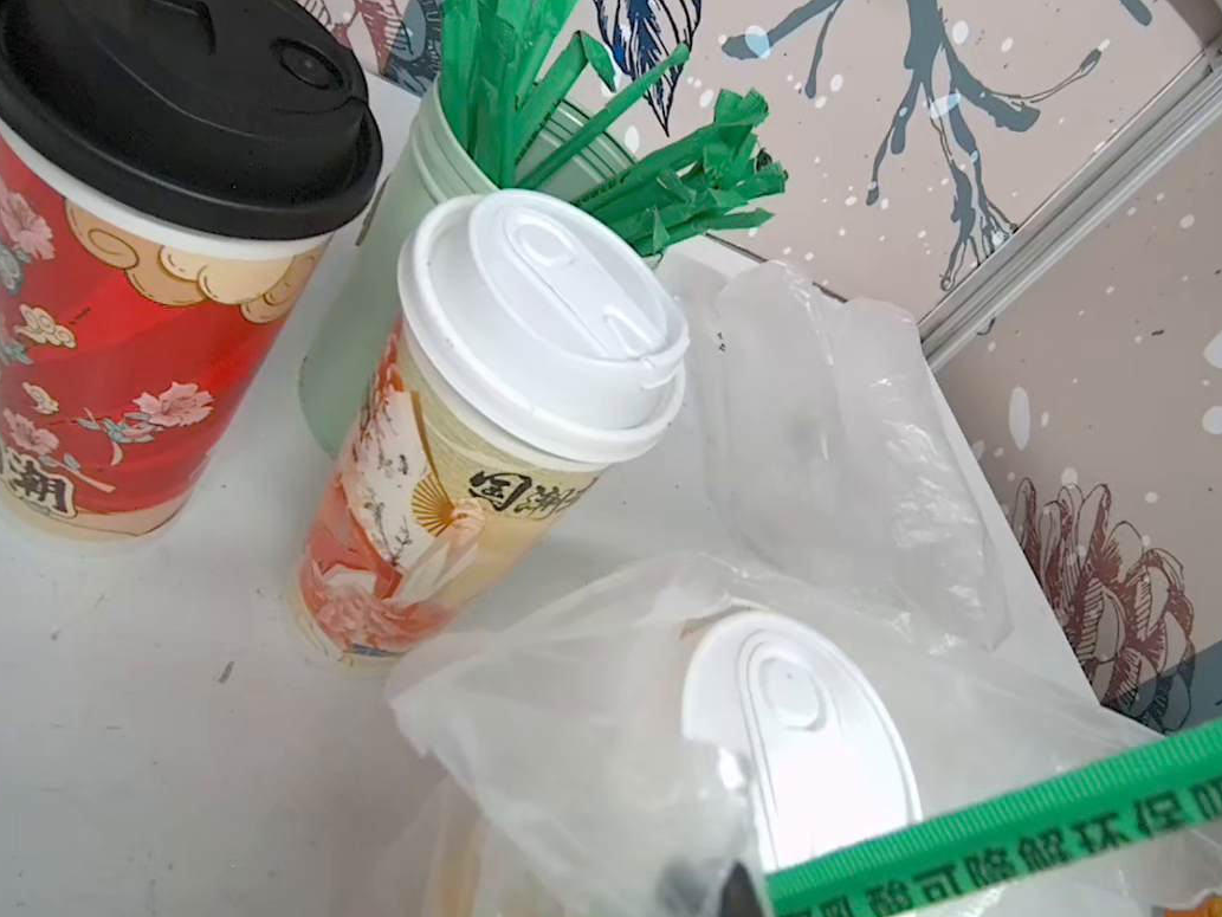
[request] What's the grasp width for the white lid at (541, 317)?
[reply] 0.086 meters
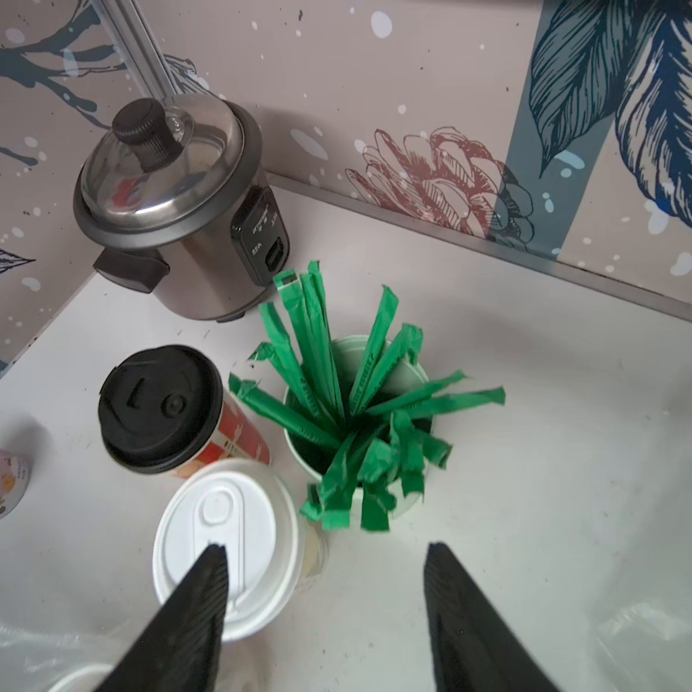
[request] What's the grasp width for the black lid at (161, 402)?
[reply] 0.083 meters
